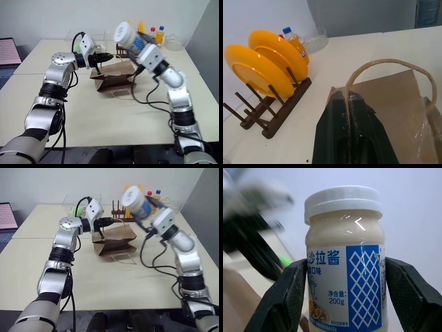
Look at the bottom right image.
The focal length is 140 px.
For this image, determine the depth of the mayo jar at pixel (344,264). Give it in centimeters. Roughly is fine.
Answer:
The camera is 7 centimeters from the mayo jar at pixel (344,264).
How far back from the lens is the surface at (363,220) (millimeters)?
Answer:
Around 78 millimeters.
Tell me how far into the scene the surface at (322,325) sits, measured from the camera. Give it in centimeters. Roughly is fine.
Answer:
About 8 centimeters.
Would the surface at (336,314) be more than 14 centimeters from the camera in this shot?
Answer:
Nope.
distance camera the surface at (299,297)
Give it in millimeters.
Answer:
It's roughly 80 millimeters from the lens.
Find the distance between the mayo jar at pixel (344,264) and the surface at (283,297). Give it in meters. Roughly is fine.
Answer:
Approximately 0.03 meters.
